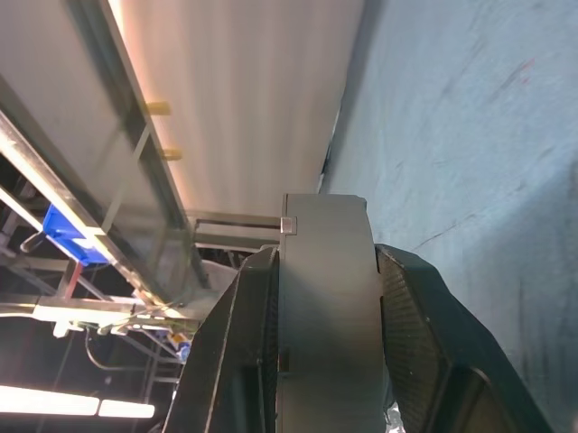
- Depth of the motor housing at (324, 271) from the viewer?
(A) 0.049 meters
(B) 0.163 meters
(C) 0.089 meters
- (C)
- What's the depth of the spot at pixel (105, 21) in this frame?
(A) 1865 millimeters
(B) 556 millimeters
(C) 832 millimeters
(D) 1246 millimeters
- (B)
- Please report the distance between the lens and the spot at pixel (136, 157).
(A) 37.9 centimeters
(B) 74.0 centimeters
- (B)
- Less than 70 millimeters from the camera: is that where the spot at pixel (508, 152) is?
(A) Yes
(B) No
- (B)
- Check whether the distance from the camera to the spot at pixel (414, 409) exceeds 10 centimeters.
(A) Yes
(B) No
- (B)
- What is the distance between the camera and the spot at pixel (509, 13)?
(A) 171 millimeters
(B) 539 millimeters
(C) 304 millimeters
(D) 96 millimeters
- (A)
